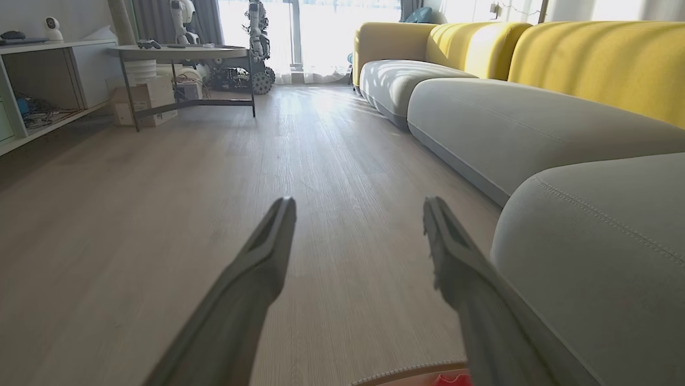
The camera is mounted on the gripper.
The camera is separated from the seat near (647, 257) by 382 mm.
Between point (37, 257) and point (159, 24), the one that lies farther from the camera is point (159, 24).
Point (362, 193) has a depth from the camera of 1201 mm.
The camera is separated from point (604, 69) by 1117 mm.
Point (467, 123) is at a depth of 1167 mm.
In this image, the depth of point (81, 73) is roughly 1612 mm.
